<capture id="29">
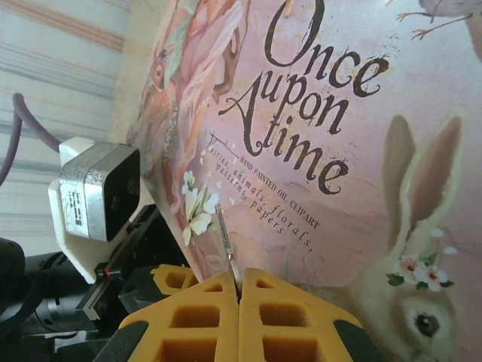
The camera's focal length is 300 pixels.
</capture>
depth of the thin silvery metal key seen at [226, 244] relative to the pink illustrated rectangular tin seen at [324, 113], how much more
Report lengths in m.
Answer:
0.028 meters
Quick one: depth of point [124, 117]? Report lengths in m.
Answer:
0.529 meters
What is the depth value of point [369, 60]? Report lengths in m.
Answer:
0.076 meters
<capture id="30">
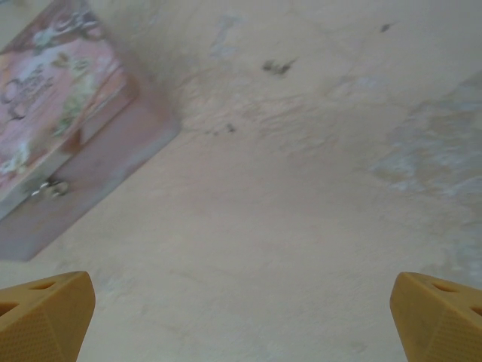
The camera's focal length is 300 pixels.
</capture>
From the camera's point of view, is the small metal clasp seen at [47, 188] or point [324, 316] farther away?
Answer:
the small metal clasp seen at [47, 188]
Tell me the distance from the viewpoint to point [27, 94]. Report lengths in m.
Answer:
0.273 meters
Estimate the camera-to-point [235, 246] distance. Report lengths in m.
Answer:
0.249 meters
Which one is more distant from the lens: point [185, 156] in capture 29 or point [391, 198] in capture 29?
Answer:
point [185, 156] in capture 29
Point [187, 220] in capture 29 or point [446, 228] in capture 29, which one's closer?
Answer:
point [446, 228] in capture 29
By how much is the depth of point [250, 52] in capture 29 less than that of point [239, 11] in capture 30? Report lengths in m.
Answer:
0.208 meters
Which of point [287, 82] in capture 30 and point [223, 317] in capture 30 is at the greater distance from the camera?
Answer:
point [287, 82] in capture 30
